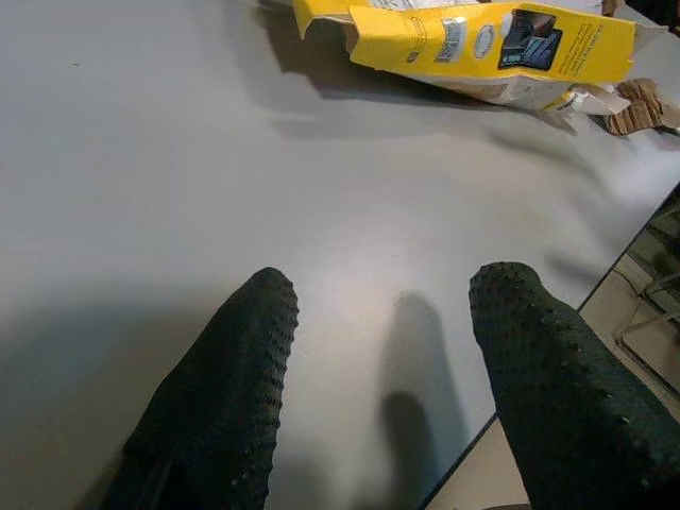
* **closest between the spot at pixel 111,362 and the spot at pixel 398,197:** the spot at pixel 111,362
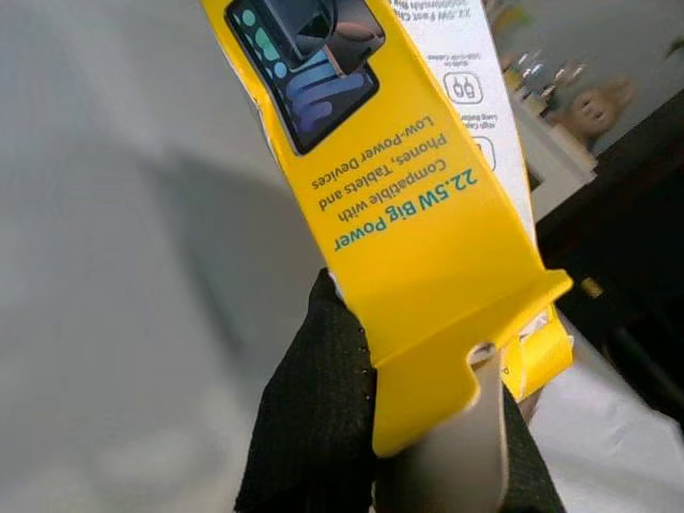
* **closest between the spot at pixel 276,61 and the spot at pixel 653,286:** the spot at pixel 276,61
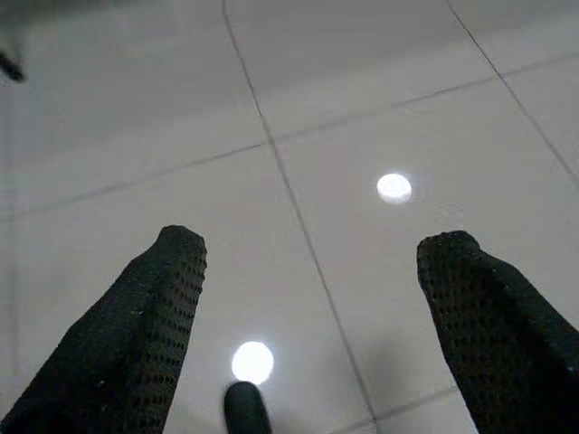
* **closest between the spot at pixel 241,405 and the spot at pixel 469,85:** the spot at pixel 241,405
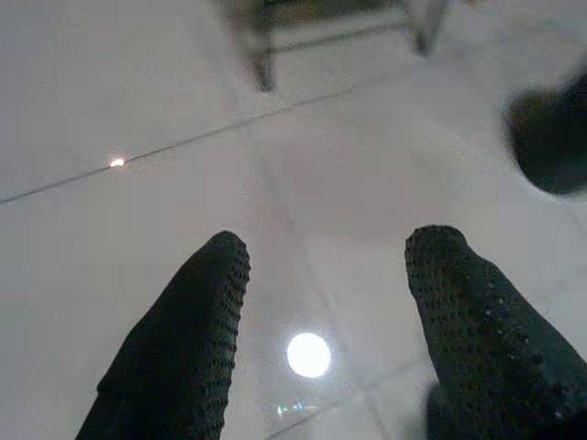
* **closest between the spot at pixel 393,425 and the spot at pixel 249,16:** the spot at pixel 393,425
